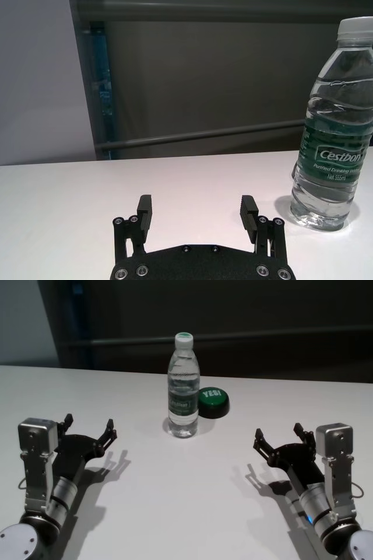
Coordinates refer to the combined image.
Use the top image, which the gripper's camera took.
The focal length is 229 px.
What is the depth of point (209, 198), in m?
0.334
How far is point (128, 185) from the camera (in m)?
0.373
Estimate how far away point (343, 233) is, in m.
0.262
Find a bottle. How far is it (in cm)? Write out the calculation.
Position in the image: (335, 146)
Edges: (314, 228), (363, 17)
Size in the image = sqrt((363 - 314)**2 + (228 - 17)**2) = 217 px
True size ~ 22.7 cm
Depth = focal length * true size / size in the image = 229 * 22.7 / 217 = 24.0 cm
